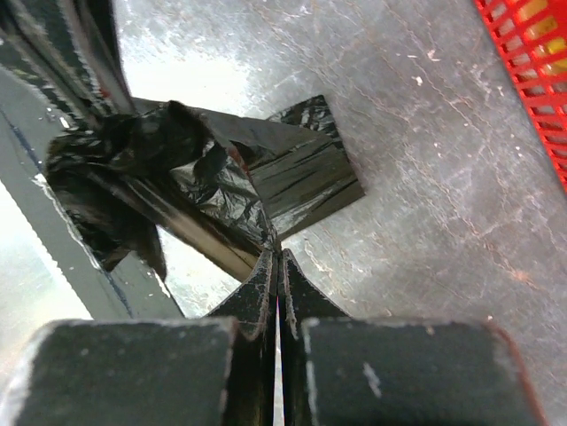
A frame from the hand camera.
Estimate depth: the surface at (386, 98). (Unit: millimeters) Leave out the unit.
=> 341
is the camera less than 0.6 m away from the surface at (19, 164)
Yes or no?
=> yes
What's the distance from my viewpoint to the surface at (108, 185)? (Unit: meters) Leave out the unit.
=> 0.118
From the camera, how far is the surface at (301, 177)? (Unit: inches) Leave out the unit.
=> 14.1
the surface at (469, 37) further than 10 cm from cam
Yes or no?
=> yes
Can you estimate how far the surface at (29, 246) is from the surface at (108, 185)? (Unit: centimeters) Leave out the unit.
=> 40.8
